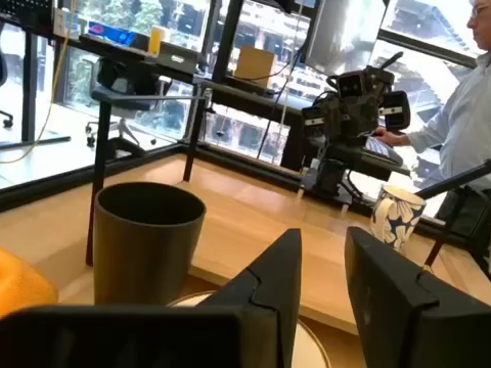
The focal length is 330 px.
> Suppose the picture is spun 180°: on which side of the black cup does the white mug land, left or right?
left
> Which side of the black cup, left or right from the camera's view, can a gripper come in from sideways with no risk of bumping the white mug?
left
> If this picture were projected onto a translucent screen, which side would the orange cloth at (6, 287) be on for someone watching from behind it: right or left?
right
